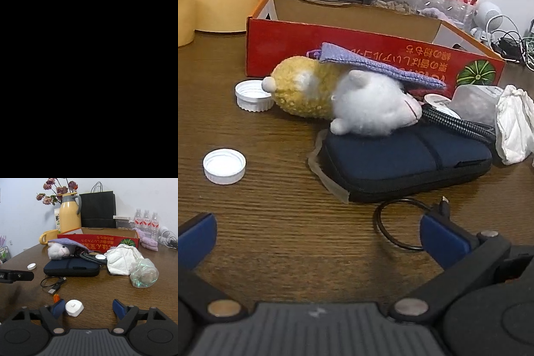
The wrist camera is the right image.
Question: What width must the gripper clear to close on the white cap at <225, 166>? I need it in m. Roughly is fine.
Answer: 0.03m

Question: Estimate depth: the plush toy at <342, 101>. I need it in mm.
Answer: 218mm

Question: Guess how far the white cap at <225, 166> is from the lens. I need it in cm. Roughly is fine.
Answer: 21cm

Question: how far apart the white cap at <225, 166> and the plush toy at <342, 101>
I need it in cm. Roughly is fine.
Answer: 9cm

